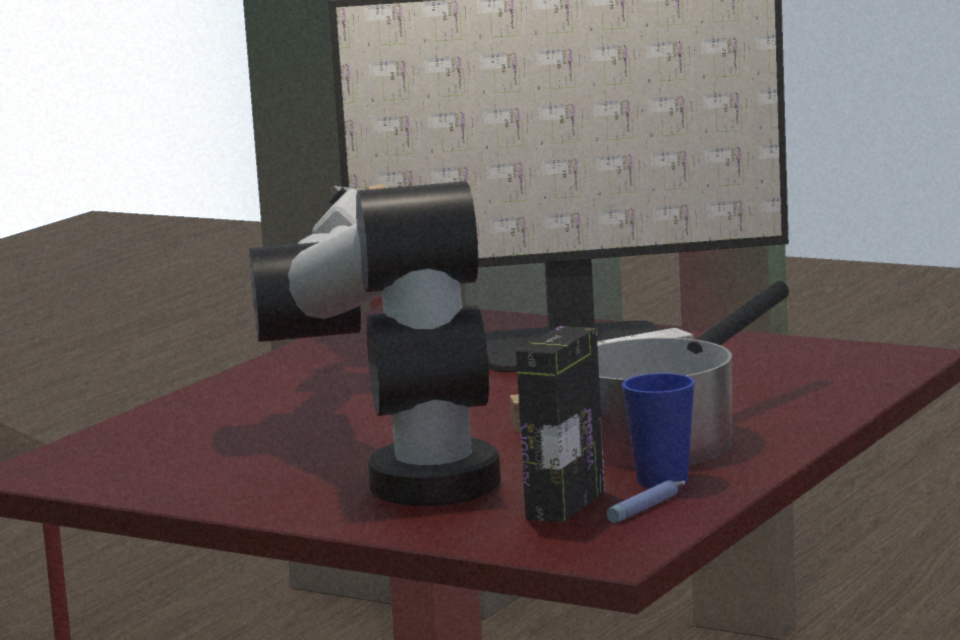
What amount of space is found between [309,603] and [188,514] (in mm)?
2249

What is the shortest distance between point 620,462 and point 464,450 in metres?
0.169

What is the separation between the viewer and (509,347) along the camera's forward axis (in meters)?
2.973

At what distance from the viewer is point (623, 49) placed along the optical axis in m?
2.899

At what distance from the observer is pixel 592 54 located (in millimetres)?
2897

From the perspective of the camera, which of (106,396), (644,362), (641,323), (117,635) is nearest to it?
(644,362)

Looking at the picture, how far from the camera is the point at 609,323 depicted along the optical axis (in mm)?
3060

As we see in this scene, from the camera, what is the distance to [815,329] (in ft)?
21.211

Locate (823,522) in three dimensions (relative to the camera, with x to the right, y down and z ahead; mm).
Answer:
(695, 410, 4945)

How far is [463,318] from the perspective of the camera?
7.951 ft

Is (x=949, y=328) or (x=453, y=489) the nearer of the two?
(x=453, y=489)

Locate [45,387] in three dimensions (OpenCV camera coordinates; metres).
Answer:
(-1.128, 0.175, 6.347)

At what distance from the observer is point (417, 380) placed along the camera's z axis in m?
2.402

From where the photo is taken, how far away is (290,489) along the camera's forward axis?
8.204 ft

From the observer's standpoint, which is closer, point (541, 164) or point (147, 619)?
point (541, 164)

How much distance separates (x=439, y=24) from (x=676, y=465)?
708 millimetres

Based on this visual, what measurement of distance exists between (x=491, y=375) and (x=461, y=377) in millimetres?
482
